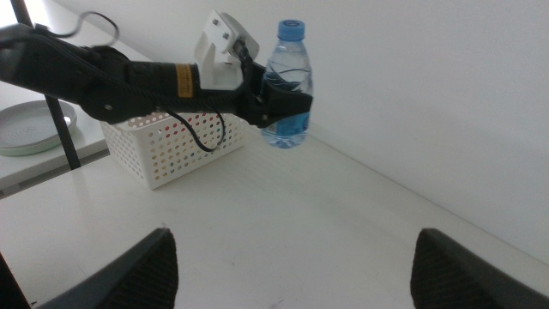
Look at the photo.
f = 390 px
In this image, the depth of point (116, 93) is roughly 380 millimeters.
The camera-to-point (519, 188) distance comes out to 591 millimeters.
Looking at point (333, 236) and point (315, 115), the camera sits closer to point (333, 236).
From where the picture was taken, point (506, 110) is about 559 millimeters away.
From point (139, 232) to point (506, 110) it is 583 millimeters.
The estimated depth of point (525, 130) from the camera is 552 millimeters.
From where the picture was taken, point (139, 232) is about 622 millimeters away.
